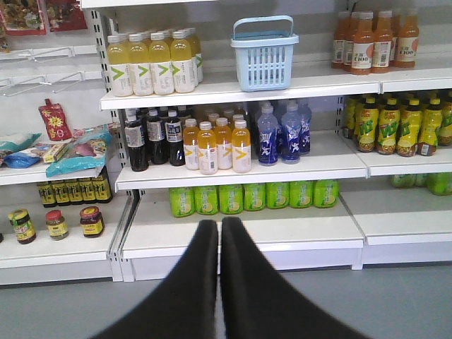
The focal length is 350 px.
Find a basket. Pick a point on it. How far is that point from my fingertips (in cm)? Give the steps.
Where the fingertips would meet: at (218, 243), depth ≈ 12.0 cm
Basket: at (263, 53), depth ≈ 102.6 cm
Ahead = object depth − fingertip depth = 102.6 − 12.0 = 90.6 cm
Right of the fingertips ≈ 13.4 cm
Down from the fingertips ≈ -33.5 cm
Total distance = √(ahead² + right² + down²) = √(90.6² + 13.4² + (-33.5)²) = 97.5 cm
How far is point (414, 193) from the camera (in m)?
1.517
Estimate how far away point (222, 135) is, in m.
1.219
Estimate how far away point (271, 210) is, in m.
1.474
